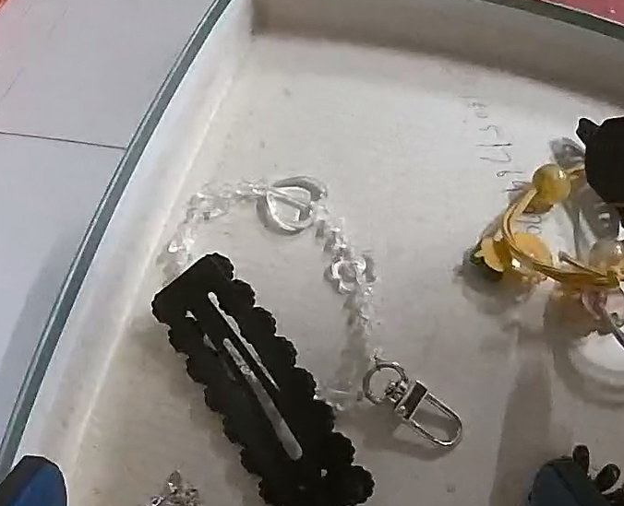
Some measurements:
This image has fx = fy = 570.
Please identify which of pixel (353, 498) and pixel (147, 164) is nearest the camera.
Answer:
Pixel (353, 498).
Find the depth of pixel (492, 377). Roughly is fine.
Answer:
156 millimetres.
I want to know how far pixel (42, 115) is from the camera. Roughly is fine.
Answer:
973 millimetres.
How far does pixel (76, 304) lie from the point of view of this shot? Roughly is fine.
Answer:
143 millimetres.
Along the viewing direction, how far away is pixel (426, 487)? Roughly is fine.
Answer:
143 millimetres.
